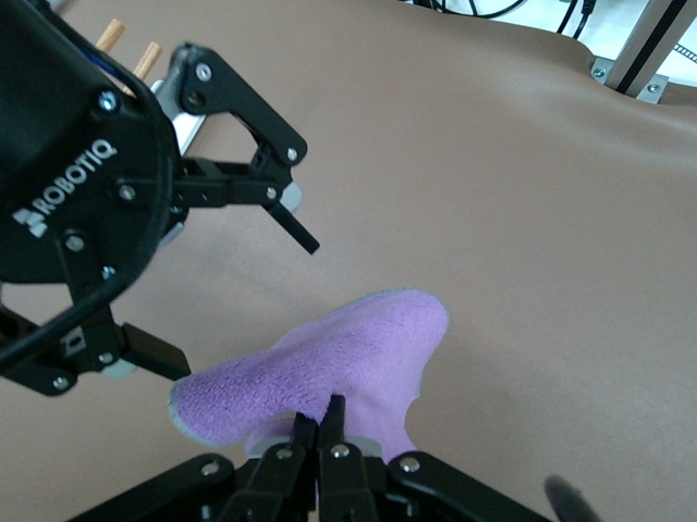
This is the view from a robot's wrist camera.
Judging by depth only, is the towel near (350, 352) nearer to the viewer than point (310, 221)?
Yes.
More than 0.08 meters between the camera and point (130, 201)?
Yes.
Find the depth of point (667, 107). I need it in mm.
466
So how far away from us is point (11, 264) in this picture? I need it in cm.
14.2
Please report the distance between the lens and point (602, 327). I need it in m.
0.427
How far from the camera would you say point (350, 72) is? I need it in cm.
57.1
